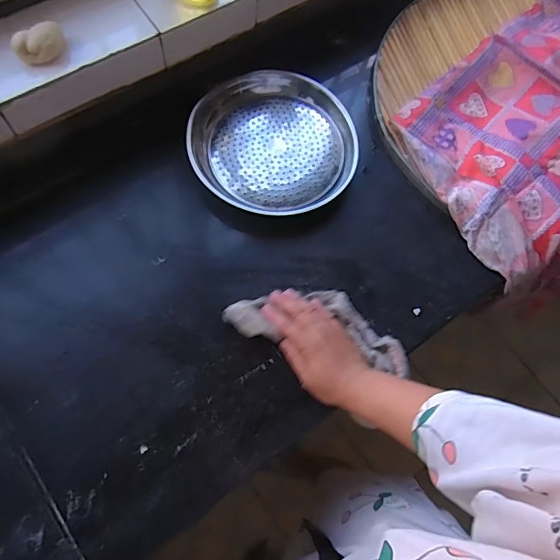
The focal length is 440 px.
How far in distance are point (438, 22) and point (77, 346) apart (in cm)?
72.9

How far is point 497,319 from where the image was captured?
4.619 feet

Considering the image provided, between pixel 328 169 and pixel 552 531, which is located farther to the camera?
pixel 328 169

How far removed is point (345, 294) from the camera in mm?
562

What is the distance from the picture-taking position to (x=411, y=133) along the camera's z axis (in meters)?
0.614

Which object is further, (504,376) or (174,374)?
(504,376)

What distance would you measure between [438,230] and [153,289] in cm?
38.9

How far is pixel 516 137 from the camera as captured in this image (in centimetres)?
61.8

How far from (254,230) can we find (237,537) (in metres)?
0.940

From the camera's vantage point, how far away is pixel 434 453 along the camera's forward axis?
0.399 m

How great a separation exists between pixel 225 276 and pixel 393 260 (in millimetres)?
225

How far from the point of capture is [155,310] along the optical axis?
540 millimetres

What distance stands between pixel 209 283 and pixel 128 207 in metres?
0.152

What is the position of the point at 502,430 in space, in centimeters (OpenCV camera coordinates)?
(18.5, 12.5, 36.5)

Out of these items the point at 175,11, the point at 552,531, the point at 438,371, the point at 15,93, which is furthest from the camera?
the point at 438,371

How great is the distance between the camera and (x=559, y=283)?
0.648 metres

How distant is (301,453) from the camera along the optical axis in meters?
1.190

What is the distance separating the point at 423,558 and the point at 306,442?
98.8 centimetres

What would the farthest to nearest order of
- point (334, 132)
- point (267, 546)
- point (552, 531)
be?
point (267, 546), point (334, 132), point (552, 531)

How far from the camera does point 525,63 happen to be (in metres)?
0.664

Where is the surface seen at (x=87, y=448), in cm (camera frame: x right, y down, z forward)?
(-21.7, 19.0, 48.7)

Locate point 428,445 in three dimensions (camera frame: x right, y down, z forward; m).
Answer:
(0.138, 0.154, 0.406)

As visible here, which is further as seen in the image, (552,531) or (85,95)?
(85,95)
